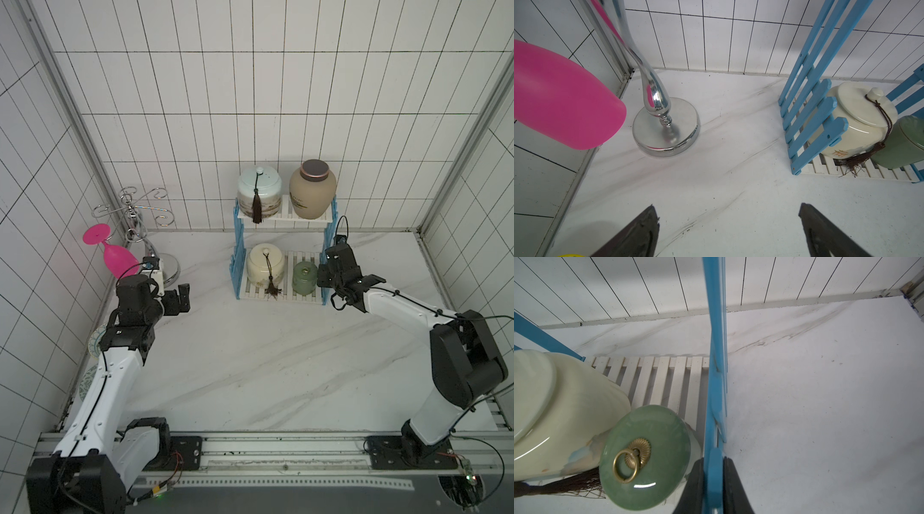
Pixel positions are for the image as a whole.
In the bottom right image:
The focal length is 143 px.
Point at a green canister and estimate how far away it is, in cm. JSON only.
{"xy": [658, 434], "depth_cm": 12.1}
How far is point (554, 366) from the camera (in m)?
0.130
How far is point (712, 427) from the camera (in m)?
0.084
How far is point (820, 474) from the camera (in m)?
0.191
